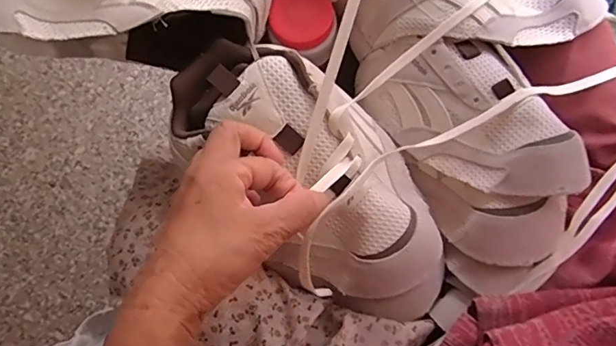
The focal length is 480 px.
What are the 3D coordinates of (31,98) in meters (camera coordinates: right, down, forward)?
(-0.495, -0.134, 0.858)

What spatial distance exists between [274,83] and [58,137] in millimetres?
649

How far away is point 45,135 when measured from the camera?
84.3cm

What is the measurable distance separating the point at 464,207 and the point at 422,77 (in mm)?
110

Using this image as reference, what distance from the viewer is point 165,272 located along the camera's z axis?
23.7 cm

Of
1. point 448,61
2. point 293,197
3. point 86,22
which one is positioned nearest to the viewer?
point 293,197

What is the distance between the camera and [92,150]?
831 millimetres

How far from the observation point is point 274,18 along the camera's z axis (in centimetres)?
41.6

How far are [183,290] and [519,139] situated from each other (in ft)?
0.86

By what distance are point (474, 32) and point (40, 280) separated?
75.7cm

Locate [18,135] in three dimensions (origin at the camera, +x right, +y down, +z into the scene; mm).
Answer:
(-511, -66, 844)

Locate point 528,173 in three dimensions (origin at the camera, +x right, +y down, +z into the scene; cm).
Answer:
(15.4, 0.0, 33.4)

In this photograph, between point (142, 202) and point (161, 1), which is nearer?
point (161, 1)

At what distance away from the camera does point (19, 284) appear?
0.79 meters

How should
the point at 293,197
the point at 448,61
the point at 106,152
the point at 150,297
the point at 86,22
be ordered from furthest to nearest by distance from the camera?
the point at 106,152 → the point at 448,61 → the point at 86,22 → the point at 293,197 → the point at 150,297

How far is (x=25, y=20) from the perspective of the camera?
0.32 metres

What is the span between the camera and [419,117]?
0.39 meters

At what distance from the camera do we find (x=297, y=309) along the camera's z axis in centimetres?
36.8

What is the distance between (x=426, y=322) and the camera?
37.1 cm

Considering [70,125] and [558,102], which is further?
[70,125]

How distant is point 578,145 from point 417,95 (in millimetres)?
124

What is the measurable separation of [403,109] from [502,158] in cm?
8.8

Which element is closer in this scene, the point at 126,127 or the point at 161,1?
the point at 161,1
